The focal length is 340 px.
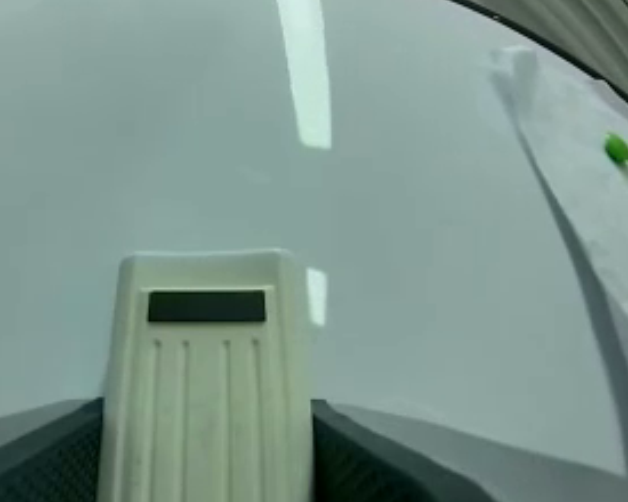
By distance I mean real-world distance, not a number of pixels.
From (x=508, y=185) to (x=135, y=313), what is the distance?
0.652 feet

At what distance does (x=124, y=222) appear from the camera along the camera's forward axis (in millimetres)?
130

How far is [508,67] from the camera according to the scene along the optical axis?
0.812 feet

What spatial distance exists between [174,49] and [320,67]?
9.7 centimetres

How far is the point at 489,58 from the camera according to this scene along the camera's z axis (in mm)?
269

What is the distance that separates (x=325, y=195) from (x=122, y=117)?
115mm

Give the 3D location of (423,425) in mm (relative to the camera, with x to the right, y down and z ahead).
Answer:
(44, 66, 131)

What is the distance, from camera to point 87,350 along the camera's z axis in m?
0.10

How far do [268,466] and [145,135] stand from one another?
0.507ft

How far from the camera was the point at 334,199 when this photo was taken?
159mm

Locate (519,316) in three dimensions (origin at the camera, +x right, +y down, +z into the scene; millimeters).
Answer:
(93, 29, 155)

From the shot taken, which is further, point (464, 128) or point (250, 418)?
point (464, 128)

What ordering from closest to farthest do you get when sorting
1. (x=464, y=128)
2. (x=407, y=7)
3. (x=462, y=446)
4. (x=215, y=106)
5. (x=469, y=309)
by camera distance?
(x=462, y=446), (x=469, y=309), (x=215, y=106), (x=464, y=128), (x=407, y=7)

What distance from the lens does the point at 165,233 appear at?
0.13 metres

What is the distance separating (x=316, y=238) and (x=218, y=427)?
3.49 inches

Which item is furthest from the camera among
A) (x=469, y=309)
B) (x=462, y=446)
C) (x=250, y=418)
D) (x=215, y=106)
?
(x=215, y=106)

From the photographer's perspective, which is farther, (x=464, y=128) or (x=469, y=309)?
(x=464, y=128)

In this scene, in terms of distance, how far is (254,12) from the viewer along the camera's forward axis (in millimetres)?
233

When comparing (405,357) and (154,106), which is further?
(154,106)

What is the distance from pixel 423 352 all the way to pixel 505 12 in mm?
1665

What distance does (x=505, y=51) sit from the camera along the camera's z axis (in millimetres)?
248

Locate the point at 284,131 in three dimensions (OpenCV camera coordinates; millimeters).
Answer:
(-14, -62, 173)

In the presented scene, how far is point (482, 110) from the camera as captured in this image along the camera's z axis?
0.22 meters
